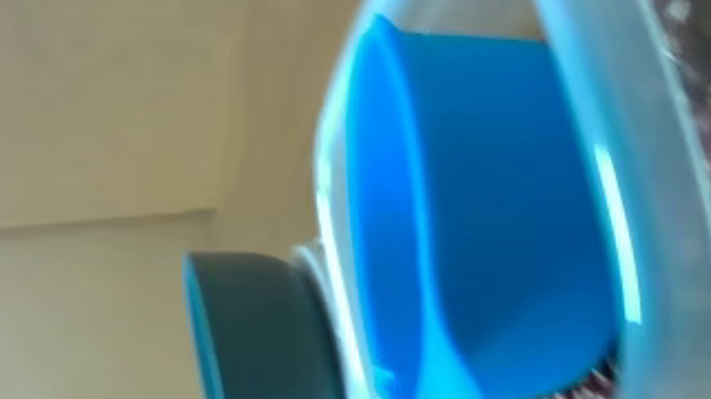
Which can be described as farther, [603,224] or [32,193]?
[32,193]

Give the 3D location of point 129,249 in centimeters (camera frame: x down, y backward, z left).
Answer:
(8.6, -125.5, 36.8)

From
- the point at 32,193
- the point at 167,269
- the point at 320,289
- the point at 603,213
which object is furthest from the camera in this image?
the point at 167,269

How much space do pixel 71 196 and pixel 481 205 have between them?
41.95 inches

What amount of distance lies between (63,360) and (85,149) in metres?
0.416

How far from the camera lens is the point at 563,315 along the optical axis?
0.130 meters

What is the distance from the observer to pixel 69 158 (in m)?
0.965

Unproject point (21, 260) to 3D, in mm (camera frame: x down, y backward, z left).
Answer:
(99, -1205, 516)

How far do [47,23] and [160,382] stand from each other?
0.713 meters

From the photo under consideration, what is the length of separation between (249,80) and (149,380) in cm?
67.1

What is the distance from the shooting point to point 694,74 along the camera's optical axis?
115 millimetres

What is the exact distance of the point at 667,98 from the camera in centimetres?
9.2

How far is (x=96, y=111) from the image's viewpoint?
0.852 m

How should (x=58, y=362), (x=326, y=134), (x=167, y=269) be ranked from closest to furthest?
1. (x=326, y=134)
2. (x=58, y=362)
3. (x=167, y=269)

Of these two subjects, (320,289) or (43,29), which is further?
(43,29)

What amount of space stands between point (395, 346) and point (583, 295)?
0.202ft

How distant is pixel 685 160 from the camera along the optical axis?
0.090m

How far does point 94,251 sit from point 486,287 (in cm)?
120.0

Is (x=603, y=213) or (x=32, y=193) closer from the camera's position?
(x=603, y=213)

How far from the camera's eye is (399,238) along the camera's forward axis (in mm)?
187

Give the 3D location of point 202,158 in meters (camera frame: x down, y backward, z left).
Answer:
(-0.054, -1.042, 0.205)

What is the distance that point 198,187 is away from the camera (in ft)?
3.827

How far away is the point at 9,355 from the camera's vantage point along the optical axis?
1.169 m
